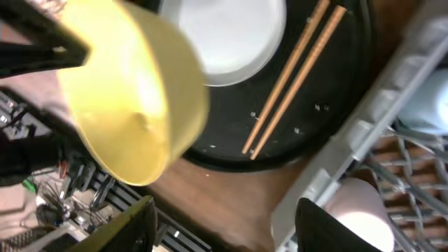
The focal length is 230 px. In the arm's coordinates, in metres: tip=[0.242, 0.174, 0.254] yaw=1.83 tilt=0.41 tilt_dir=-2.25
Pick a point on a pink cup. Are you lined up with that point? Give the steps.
Pink cup: pixel (357, 214)
Spot straight below the gripper: (265, 131)
Offset right in the image ≈ 0.100 m
Offset up in the image ≈ -0.068 m
Image right, in the arm's axes = (cos(yaw), sin(yaw)) = (cos(1.83), sin(1.83)) = (-0.256, 0.967)
Image up, in the arm's axes = (-sin(yaw), cos(yaw)) = (-0.967, -0.256)
Move = offset right · image right + offset up · image up = 0.100 · (-0.256, 0.967) + (-0.068) · (-0.967, -0.256) = (0.040, 0.114) m
Target = tip + move = (0.242, 0.174) + (0.040, 0.114) = (0.282, 0.288) m
Distance to move = √(0.040² + 0.114²) = 0.121 m
Lined up (within 0.02 m)? 0.121 ≥ 0.02, so no
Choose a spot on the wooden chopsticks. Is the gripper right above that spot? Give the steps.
Wooden chopsticks: pixel (297, 80)
Spot straight below the gripper: (265, 131)
Offset right in the image ≈ 0.044 m
Offset up in the image ≈ 0.074 m
Image right, in the arm's axes = (cos(yaw), sin(yaw)) = (cos(1.83), sin(1.83)) = (-0.256, 0.967)
Image up, in the arm's axes = (-sin(yaw), cos(yaw)) = (-0.967, -0.256)
Move = offset right · image right + offset up · image up = 0.044 · (-0.256, 0.967) + 0.074 · (-0.967, -0.256) = (-0.083, 0.024) m
Target = tip + move = (0.242, 0.174) + (-0.083, 0.024) = (0.159, 0.198) m
Distance to move = √((-0.083)² + 0.024²) = 0.086 m
Lined up (within 0.02 m)? 0.086 ≥ 0.02, so no
